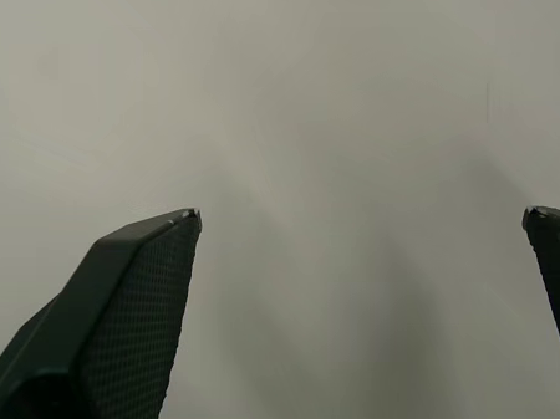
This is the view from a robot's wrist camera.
Query: Guess how far the surface at <199, 229> is from the lens. Roughly is fine.
Result: Looks like 11 cm.
Query: Pick the nearer of the surface at <153, 381> and the surface at <347, 297>.
Result: the surface at <153, 381>
Query: Let me check the distance from the surface at <82, 310> to the surface at <199, 229>. Roughly is fine.
Result: About 4 cm.
Query: What is the distance between the camera and the surface at <550, 249>? Roughly is fine.
Result: Estimated at 9 cm.
Query: Is the distance from the camera to the surface at <293, 257> greater than the distance to the surface at <179, 241>?
Result: yes
Query: Let me check the distance from the surface at <153, 381> to the surface at <550, 249>. Roughly is fine.
Result: roughly 7 cm
Query: Find the depth of the surface at <82, 310>. Roughly is fine.
Result: Depth: 6 cm.
